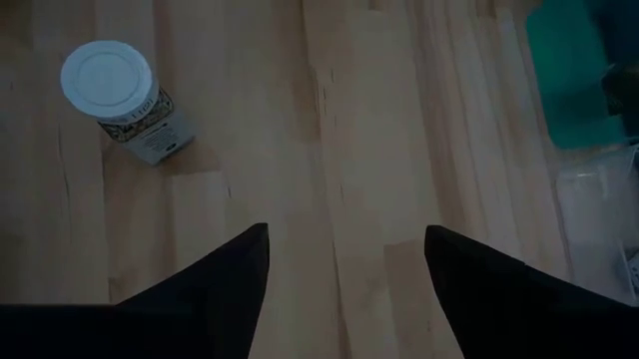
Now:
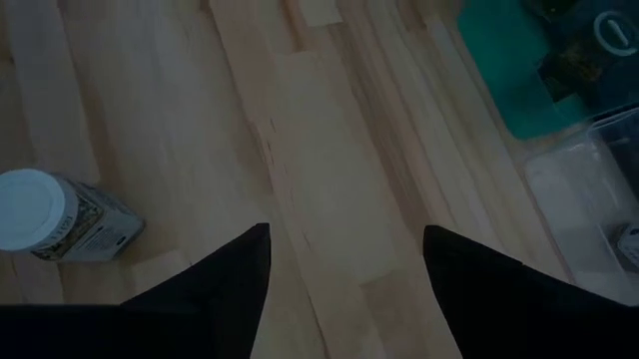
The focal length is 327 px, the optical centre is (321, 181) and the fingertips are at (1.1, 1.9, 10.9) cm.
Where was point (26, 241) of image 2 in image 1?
[105, 111]
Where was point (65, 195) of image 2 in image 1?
[152, 78]
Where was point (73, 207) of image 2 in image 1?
[155, 93]
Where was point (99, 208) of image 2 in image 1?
[171, 103]
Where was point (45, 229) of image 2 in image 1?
[129, 105]
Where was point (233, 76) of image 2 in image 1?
[304, 16]
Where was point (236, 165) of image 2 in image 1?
[289, 104]
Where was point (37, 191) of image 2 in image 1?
[126, 66]
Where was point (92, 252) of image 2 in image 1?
[147, 149]
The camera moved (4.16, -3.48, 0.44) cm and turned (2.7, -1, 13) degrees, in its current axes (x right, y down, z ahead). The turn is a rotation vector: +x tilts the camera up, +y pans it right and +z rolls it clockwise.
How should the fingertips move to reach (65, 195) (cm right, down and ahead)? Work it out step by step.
Match in image 1: (152, 78)
Lens distortion: small
With the camera's turn undone = (152, 78) rotated by (-2.7, 1, -13) degrees = (144, 134)
Parallax in x = 144 - 65 = 79 px
Pixels from centre = 144 - 321 = -177 px
Depth = (focal length * move right - pixels from centre * move ahead) / parallax = (327 * 4.16 - (-177) * 0.44) / 79 = (1360.32 - (-77.88)) / 79 = 1438.2 / 79 = 18.2 cm
Right of the camera: about -14.5 cm
Down from the camera: about 0.8 cm
Offset = (right, down, depth) - fingertips = (-14.5, 0.8, 18.2) - (1.1, 1.9, 10.9) = (-15.6, -1.1, 7.3) cm
Between the fingers? no
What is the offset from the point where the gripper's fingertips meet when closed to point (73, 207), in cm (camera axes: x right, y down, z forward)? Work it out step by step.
Match in image 1: (155, 93)
Lens distortion: small
With the camera's turn undone = (155, 93) rotated by (-2.7, 1, -13) degrees = (150, 148)
Parallax in x = 150 - 73 = 77 px
Pixels from centre = 150 - 321 = -171 px
Depth = (focal length * move right - pixels from centre * move ahead) / parallax = (327 * 4.16 - (-171) * 0.44) / 77 = (1360.32 - (-75.24)) / 77 = 1435.56 / 77 = 18.6 cm
Right of the camera: about -14.3 cm
Down from the camera: about 1.6 cm
Offset = (right, down, depth) - fingertips = (-14.3, 1.6, 18.6) - (1.1, 1.9, 10.9) = (-15.4, -0.3, 7.7) cm
Between the fingers? no
